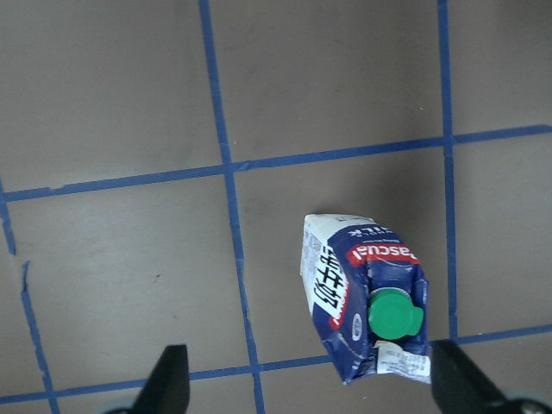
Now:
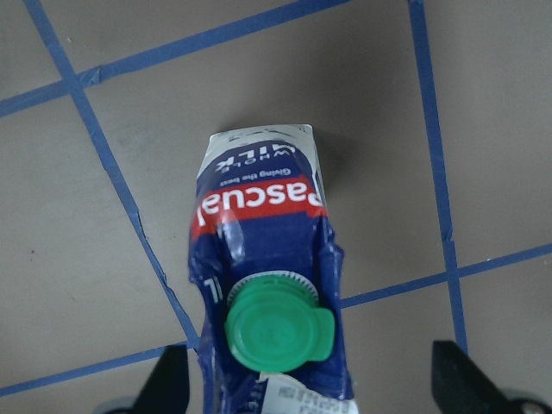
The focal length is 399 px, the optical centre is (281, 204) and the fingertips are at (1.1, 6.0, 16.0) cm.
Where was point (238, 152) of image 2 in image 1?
[360, 227]
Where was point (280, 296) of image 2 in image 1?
[399, 298]
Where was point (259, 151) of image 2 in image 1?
[374, 229]
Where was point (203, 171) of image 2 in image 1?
[332, 235]
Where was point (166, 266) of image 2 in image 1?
[251, 302]
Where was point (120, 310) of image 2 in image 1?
[205, 333]
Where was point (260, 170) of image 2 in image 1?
[383, 238]
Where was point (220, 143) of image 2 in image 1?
[329, 221]
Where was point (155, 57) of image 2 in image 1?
[285, 161]
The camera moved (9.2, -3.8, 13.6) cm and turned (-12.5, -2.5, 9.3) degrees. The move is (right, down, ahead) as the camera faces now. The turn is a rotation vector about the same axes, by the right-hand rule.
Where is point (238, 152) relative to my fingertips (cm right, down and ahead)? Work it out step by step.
Same point in image 1: (360, 227)
Lens distortion: small
With the camera's turn undone = (360, 227) rotated by (12.5, 2.5, -9.3) degrees = (375, 125)
Parallax in x = 375 - 238 = 137 px
Pixels from centre = 375 - 281 = 94 px
Depth = (focal length × move right - pixels from centre × move ahead) / parallax = (399 × 9.2 - 94 × 13.6) / 137 = (3670.8 - 1278.4) / 137 = 2392.4 / 137 = 17.5 cm
Right of the camera = (x - centre x) × depth / focal length = (238 - 281) × 17.5 / 399 = -1.9 cm
Down from the camera = (y - centre y) × depth / focal length = (152 - 204) × 17.5 / 399 = -2.3 cm
Offset = (right, down, depth) - fingertips = (-1.9, -2.3, 17.5) - (1.1, 6.0, 16.0) = (-3.0, -8.3, 1.5) cm
Is that point where the fingertips would close? no
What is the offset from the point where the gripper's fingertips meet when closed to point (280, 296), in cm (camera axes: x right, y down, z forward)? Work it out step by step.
Same point in image 1: (399, 298)
Lens distortion: small
With the camera's turn undone = (399, 298) rotated by (12.5, 2.5, -9.3) degrees = (422, 189)
Parallax in x = 422 - 280 = 142 px
Pixels from centre = 422 - 281 = 141 px
Depth = (focal length × move right - pixels from centre × move ahead) / parallax = (399 × 9.2 - 141 × 13.6) / 142 = (3670.8 - 1917.6) / 142 = 1753.2 / 142 = 12.3 cm
Right of the camera = (x - centre x) × depth / focal length = (280 - 281) × 12.3 / 399 = 0.0 cm
Down from the camera = (y - centre y) × depth / focal length = (296 - 204) × 12.3 / 399 = 2.8 cm
Offset = (right, down, depth) - fingertips = (0.0, 2.8, 12.3) - (1.1, 6.0, 16.0) = (-1.1, -3.2, -3.7) cm
Is that point where the fingertips would close? no
